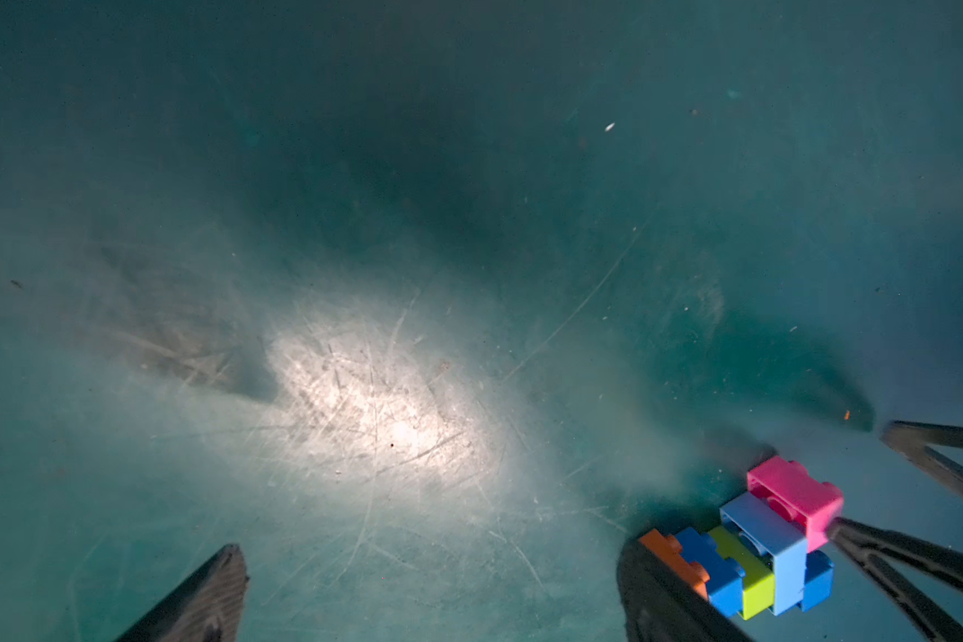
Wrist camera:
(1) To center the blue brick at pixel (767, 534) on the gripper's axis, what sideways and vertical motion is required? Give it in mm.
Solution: 174mm to the right, then 87mm down
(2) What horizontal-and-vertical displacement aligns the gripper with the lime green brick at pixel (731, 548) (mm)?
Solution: 163mm to the right, then 103mm down
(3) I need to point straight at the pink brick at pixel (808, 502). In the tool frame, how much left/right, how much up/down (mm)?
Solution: 191mm to the right, then 70mm down
